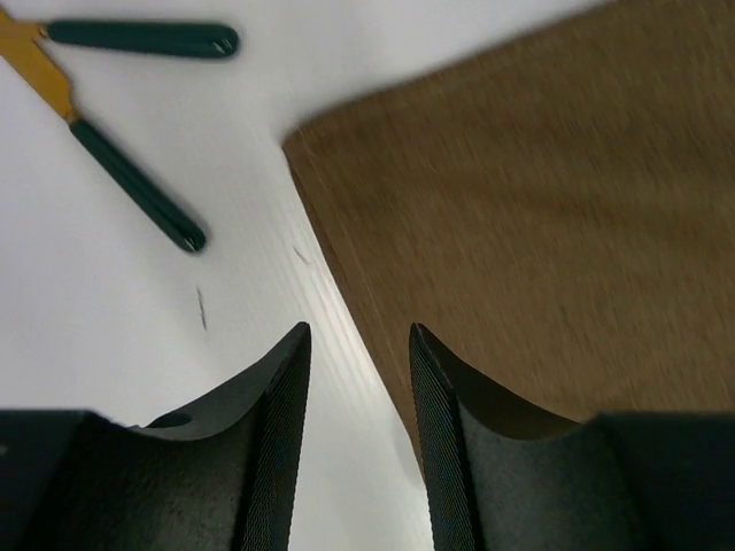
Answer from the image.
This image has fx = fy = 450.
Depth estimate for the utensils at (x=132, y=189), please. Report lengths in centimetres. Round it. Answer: 21 centimetres
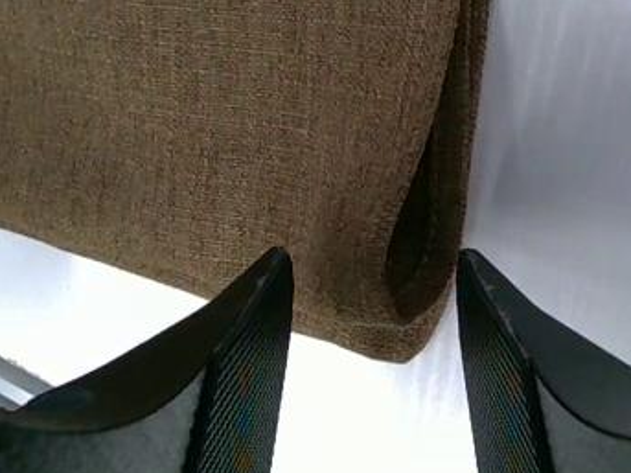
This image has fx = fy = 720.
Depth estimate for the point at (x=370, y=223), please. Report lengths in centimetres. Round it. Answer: 16 centimetres
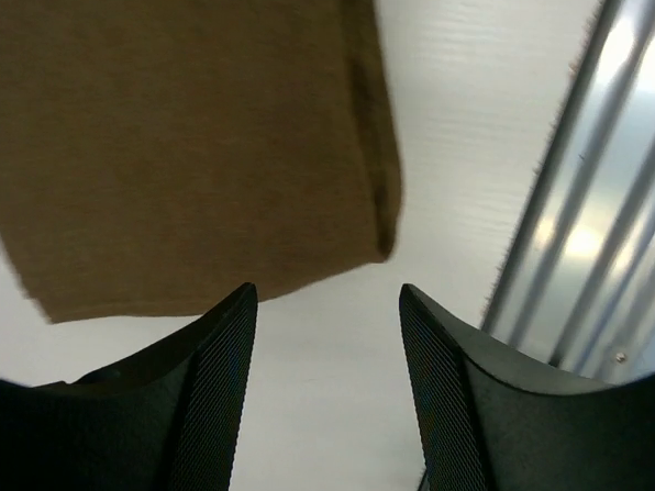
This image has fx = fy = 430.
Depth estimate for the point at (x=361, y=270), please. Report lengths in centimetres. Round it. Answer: 27 centimetres
